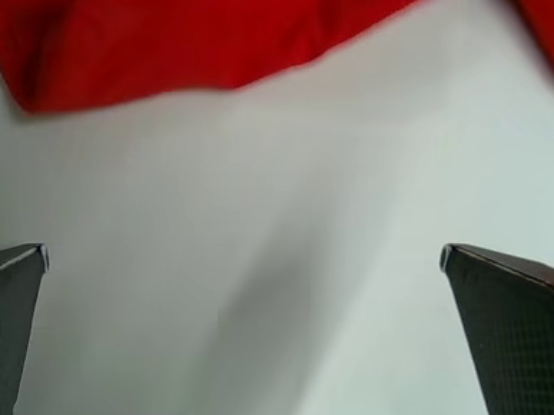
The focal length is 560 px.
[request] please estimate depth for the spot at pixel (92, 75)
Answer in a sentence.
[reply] The distance from the camera to the spot at pixel (92, 75) is 0.115 m.
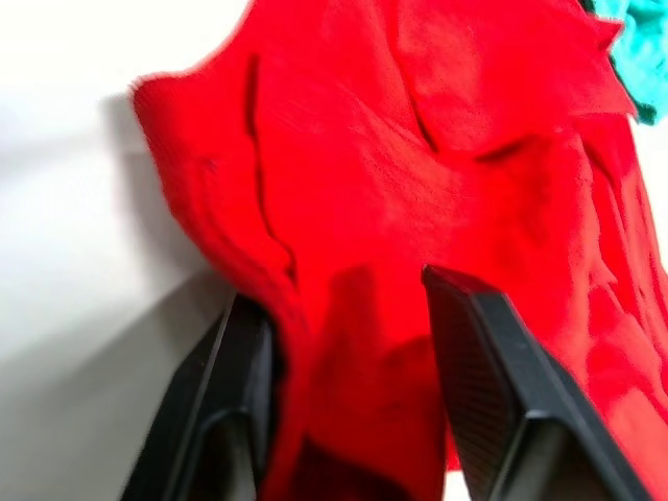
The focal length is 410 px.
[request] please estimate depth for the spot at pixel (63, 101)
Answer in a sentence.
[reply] The distance from the camera to the spot at pixel (63, 101) is 0.087 m.
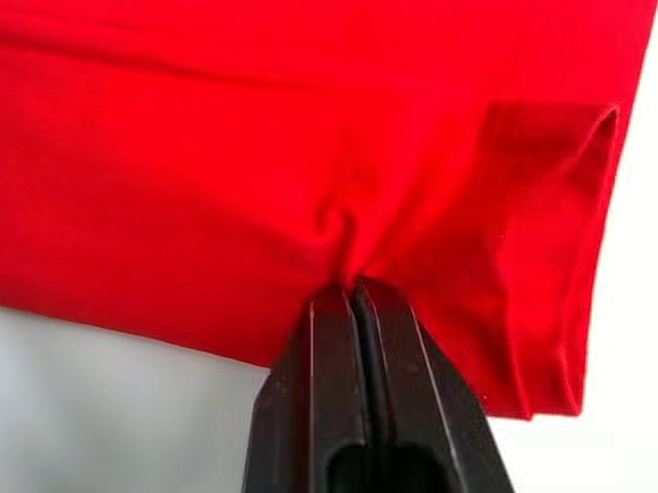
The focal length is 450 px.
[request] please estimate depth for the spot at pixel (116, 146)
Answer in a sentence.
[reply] The distance from the camera to the spot at pixel (116, 146) is 0.099 m.
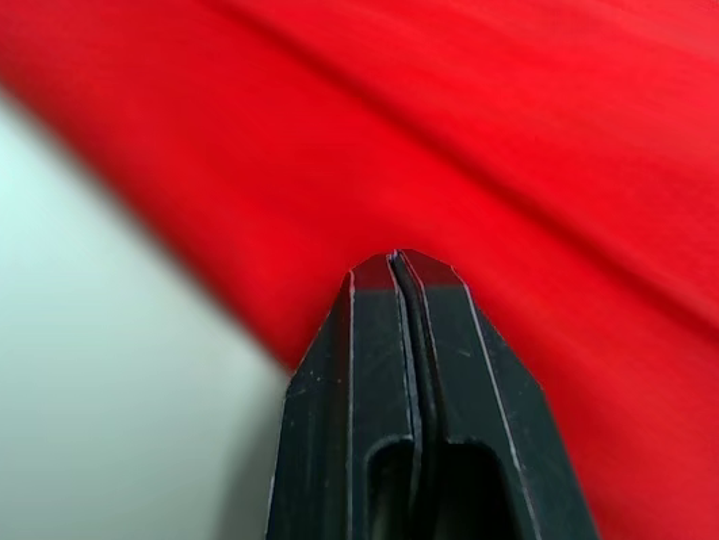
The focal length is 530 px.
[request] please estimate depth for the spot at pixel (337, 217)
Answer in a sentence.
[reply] The distance from the camera to the spot at pixel (337, 217) is 0.103 m.
